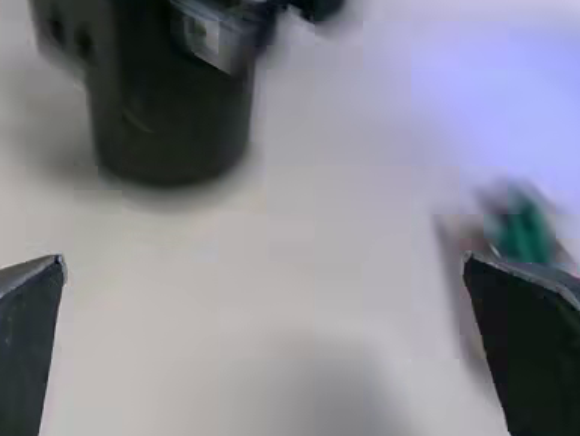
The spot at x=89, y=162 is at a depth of 17.2 centimeters.
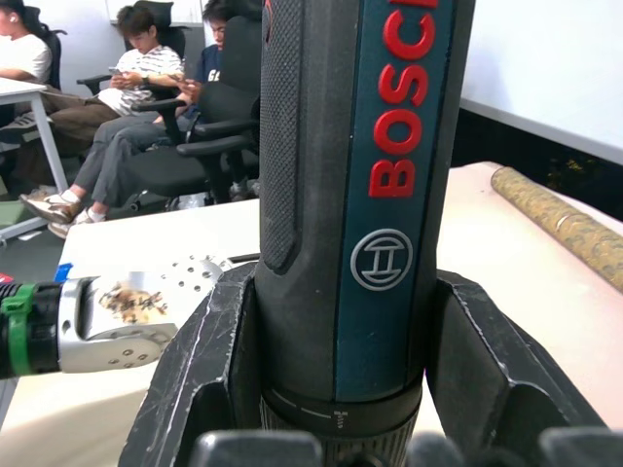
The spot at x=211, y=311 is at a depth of 6.9 centimeters.
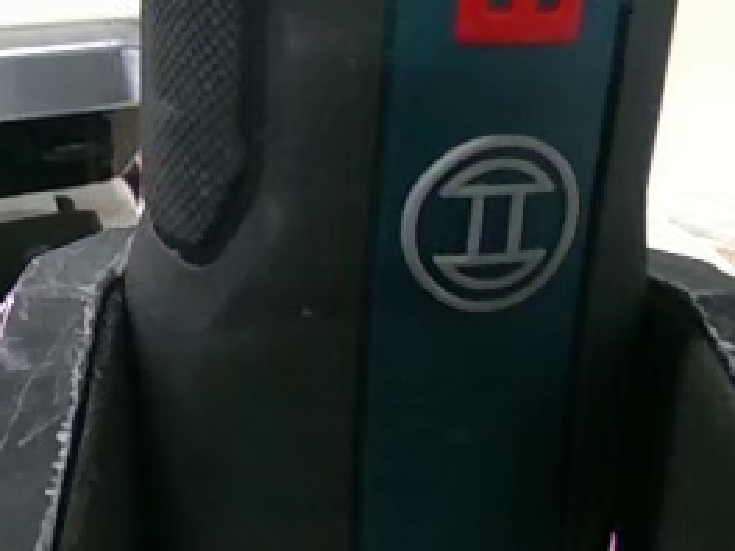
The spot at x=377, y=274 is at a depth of 6.7 centimeters.
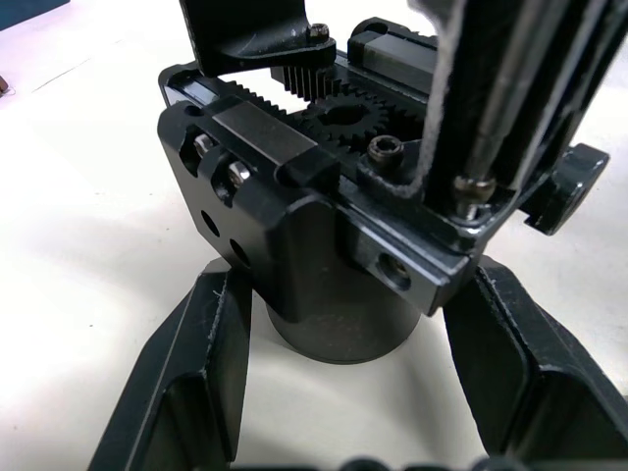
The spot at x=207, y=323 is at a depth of 6.5 centimeters.
